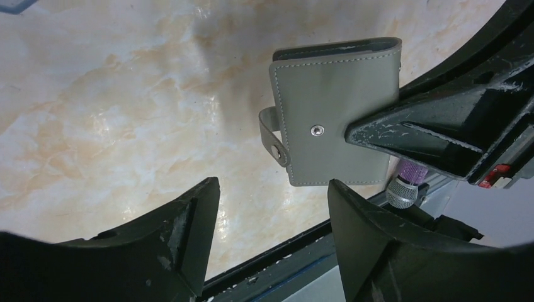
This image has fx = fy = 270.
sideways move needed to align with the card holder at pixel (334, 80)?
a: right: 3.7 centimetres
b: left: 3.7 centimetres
a
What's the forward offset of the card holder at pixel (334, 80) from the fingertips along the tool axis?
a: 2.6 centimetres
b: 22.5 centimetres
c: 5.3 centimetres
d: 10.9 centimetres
c
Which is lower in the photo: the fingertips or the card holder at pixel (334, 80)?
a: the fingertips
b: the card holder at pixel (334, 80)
a
